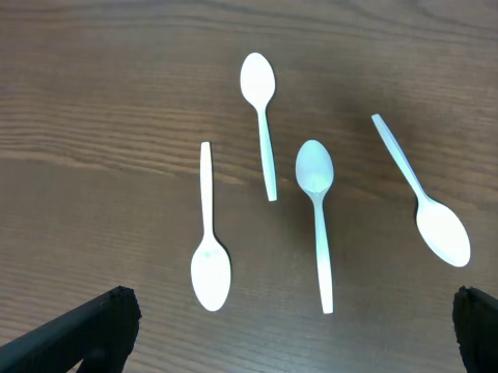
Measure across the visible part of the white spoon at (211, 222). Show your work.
True size: about 15.4 cm
Opposite edges: (211, 155), (211, 311)
Size in pixels = 311 - 155 = 156 px
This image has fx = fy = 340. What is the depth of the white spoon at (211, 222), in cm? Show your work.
Distance from the camera = focal length * true size / size in pixels = 340 * 15.4 / 156 = 33.6 cm
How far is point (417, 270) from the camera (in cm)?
29.9
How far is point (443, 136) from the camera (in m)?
0.339
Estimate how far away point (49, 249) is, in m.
0.340
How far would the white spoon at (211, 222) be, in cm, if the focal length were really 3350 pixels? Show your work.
Distance from the camera = focal length * true size / size in pixels = 3350 * 15.4 / 156 = 330.7 cm
